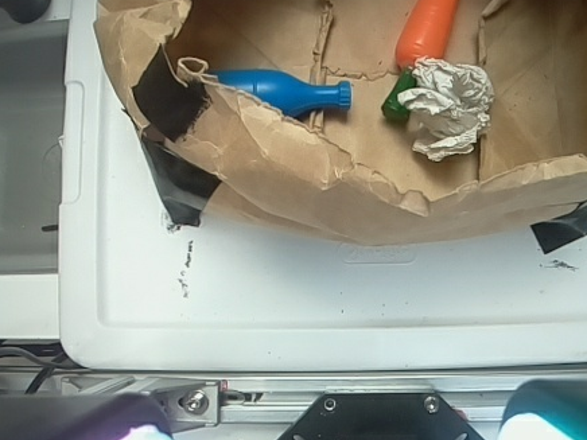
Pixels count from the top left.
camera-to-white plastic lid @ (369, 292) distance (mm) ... 274
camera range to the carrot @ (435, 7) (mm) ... 275
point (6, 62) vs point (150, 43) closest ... point (150, 43)
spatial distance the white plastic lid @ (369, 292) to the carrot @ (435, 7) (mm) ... 181
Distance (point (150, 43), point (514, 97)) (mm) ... 228
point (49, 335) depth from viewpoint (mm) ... 295
